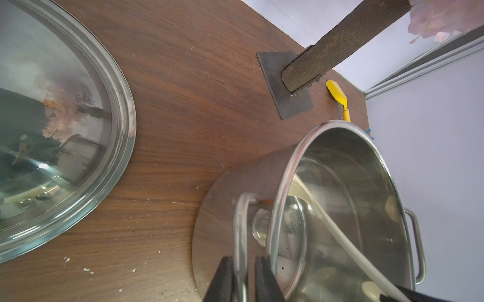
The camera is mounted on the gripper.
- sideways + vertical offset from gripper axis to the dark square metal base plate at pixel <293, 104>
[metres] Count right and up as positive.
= [0.128, 0.012]
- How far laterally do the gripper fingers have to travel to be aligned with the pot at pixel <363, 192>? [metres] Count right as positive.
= 0.179
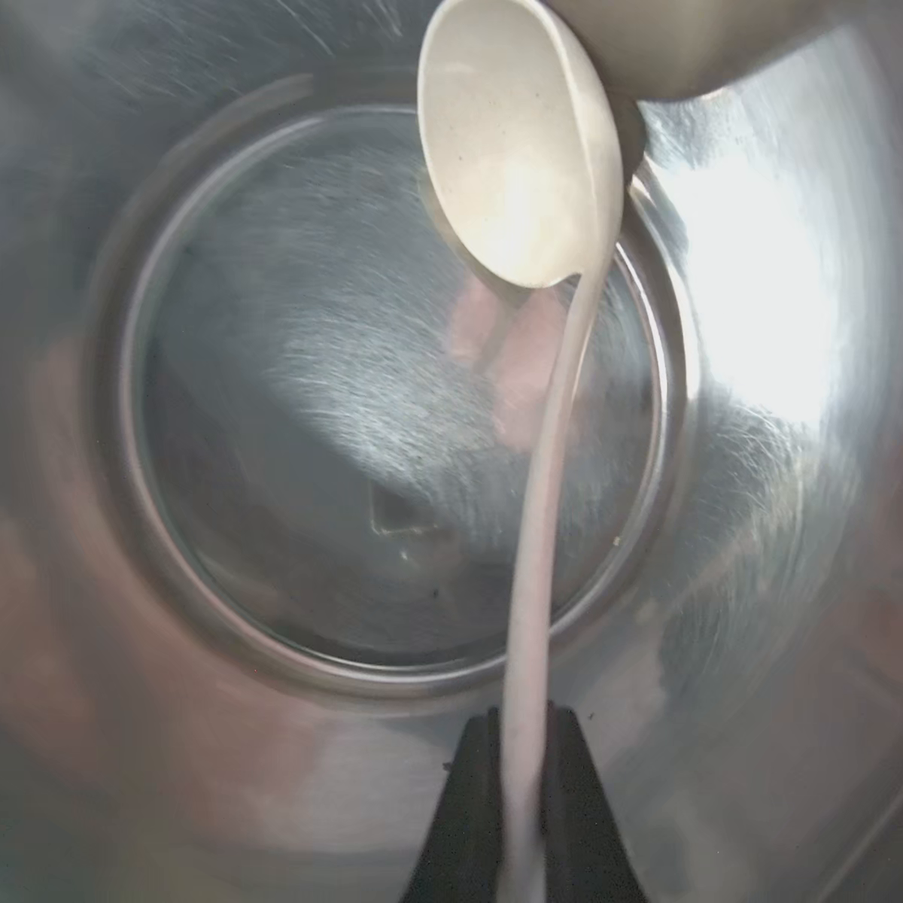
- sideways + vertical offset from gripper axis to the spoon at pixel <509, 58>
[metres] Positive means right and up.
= [-0.002, 0.112]
